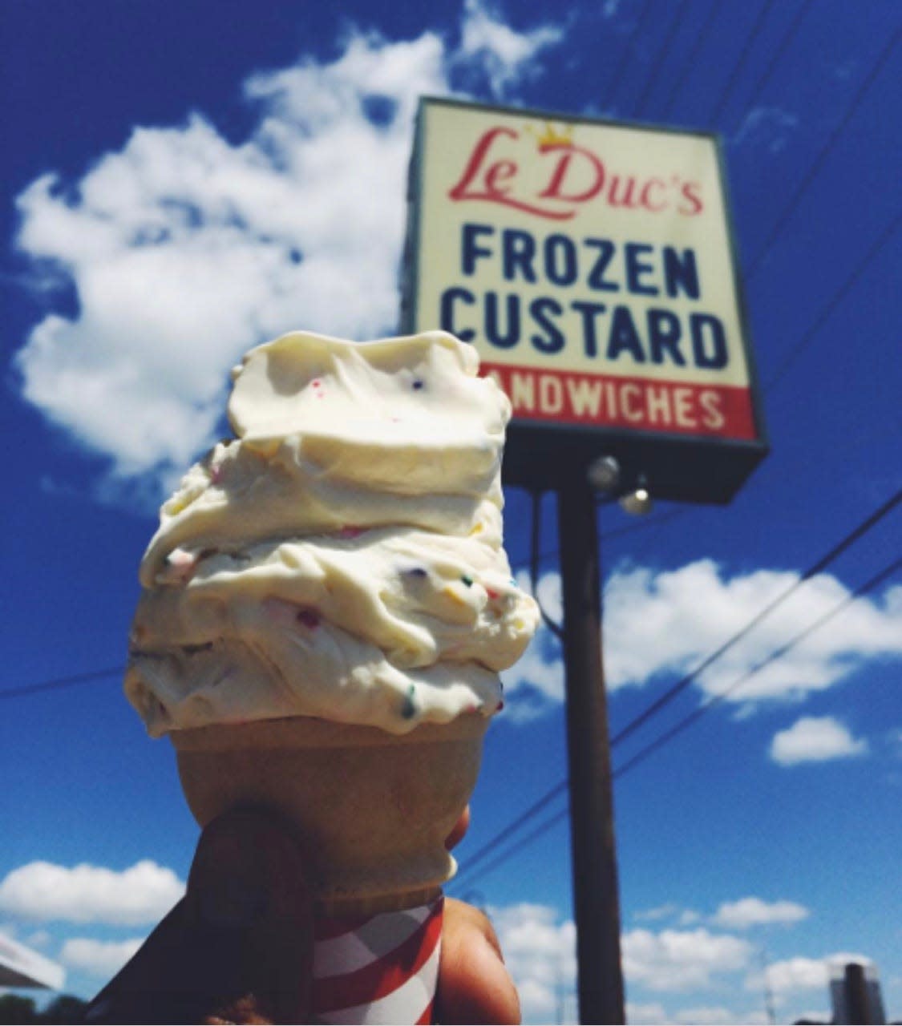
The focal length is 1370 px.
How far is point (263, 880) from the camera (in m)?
0.248
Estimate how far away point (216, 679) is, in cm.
25.5
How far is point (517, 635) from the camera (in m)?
0.265
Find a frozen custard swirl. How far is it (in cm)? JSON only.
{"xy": [334, 548], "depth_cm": 25.7}
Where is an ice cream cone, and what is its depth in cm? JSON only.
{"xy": [345, 797], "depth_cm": 25.5}
